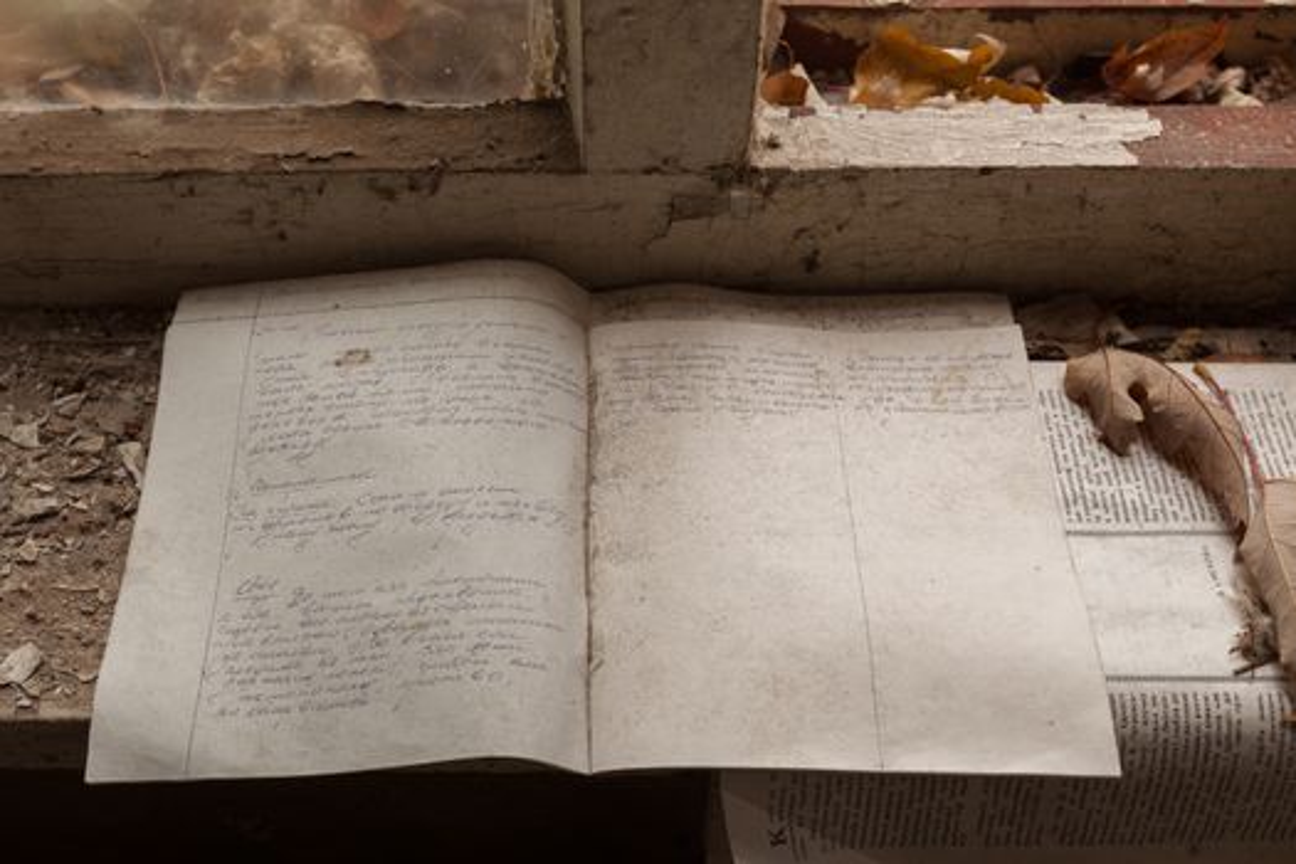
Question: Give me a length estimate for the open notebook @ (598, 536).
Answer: 32.8 cm

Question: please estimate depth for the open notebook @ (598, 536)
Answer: 67.7 cm

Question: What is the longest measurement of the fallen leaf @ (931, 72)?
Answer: 7.9 cm

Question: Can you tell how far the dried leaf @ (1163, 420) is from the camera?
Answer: 69.7 cm

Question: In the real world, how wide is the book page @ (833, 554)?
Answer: 17.1 cm

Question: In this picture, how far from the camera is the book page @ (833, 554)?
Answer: 67.3 cm

